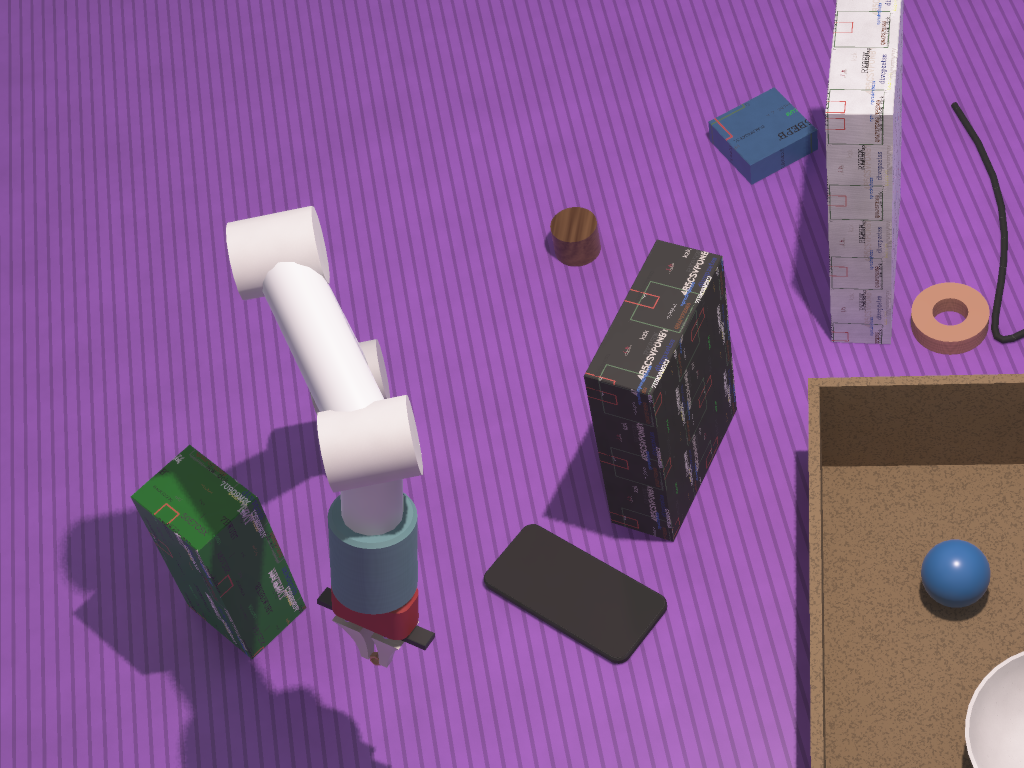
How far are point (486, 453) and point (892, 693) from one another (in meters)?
0.43

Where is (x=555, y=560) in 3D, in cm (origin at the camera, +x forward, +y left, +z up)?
(171.1, -3.8, -15.3)

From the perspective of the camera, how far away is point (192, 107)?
2138 mm

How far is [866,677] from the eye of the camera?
1.61m

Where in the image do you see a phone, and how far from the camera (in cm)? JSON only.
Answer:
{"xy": [576, 593], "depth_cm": 168.8}

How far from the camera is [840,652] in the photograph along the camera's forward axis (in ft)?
5.33

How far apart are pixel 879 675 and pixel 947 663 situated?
56mm

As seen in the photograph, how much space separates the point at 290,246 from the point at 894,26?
56.2 cm

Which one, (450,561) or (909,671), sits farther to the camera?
(450,561)

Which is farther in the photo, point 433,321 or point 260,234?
point 433,321

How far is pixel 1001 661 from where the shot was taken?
1.60 m

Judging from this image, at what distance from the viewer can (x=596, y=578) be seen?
169.4 cm

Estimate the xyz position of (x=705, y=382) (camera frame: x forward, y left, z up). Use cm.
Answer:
(167.4, -16.4, 0.1)

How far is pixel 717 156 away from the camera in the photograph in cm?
198.2

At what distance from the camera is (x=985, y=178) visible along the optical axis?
1.91 meters

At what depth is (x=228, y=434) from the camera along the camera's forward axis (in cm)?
185.8

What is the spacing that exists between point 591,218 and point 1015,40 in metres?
0.49
